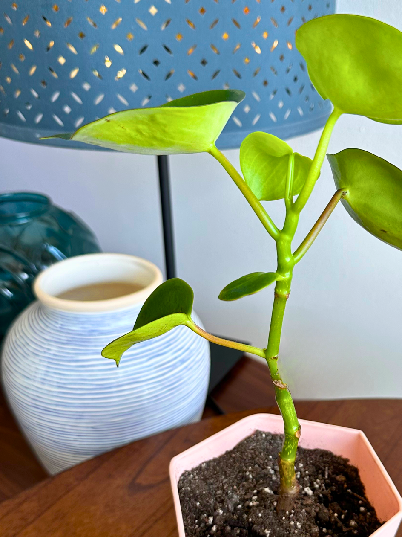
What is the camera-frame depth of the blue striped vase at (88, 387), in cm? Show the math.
Edges: (12, 412), (206, 340)
Actual size parallel to the image plane ≈ 20.5 cm
Size in pixels = sqrt((206 - 12)^2 + (412 - 340)^2) = 207 px
Focal length ≈ 520 px
Depth = focal length * actual size / size in pixels = 520 * 20.5 / 207 = 51.5 cm
